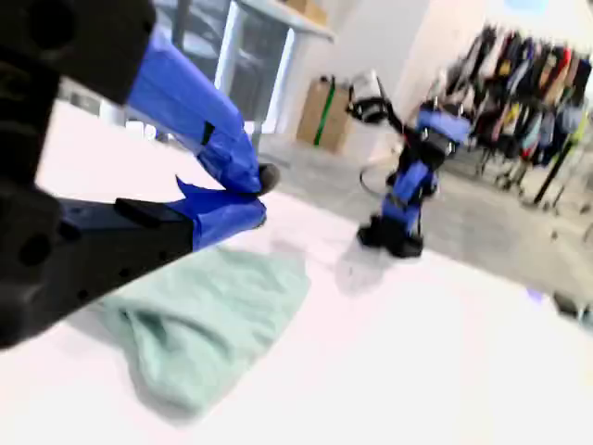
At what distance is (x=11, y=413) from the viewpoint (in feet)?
0.628

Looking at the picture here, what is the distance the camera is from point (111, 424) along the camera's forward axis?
19.1 centimetres

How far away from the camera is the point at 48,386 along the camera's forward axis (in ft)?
0.670

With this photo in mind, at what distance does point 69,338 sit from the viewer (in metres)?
0.233

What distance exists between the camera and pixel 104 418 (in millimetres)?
193

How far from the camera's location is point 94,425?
0.190 m

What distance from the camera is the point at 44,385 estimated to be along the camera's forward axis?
0.205 meters

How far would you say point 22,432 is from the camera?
0.184m
